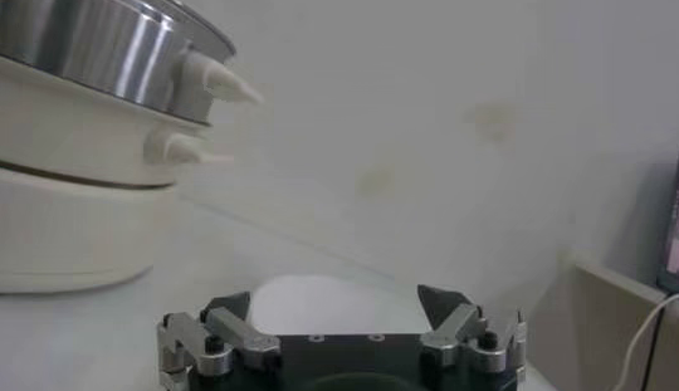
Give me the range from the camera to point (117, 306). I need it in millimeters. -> 311
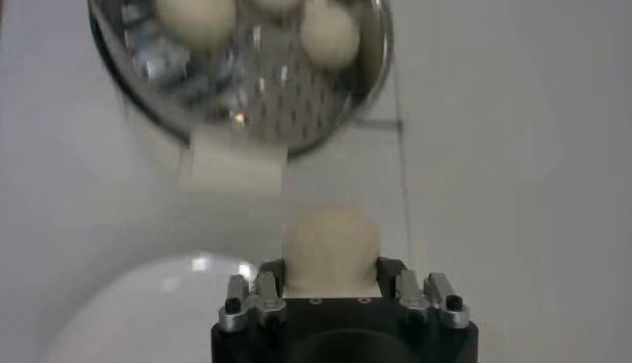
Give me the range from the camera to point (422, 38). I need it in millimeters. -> 636
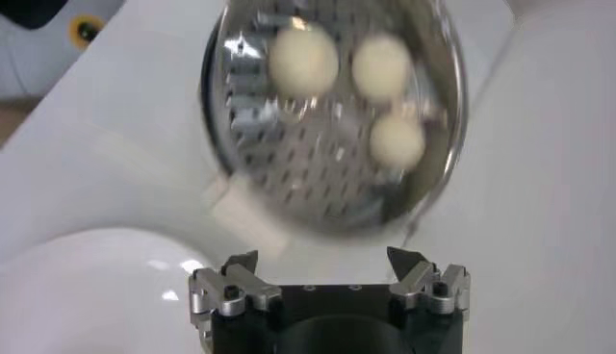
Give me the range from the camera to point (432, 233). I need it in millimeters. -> 608
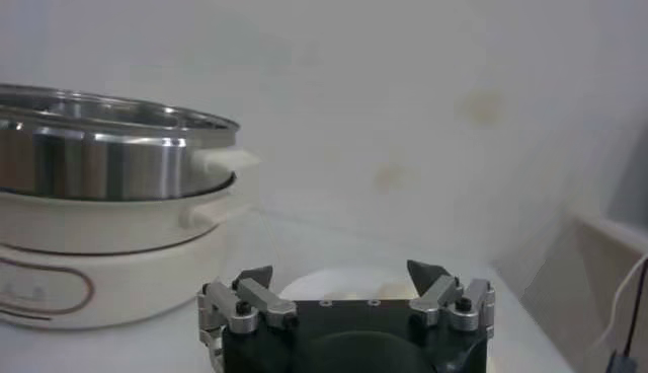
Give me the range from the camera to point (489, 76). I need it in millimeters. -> 647
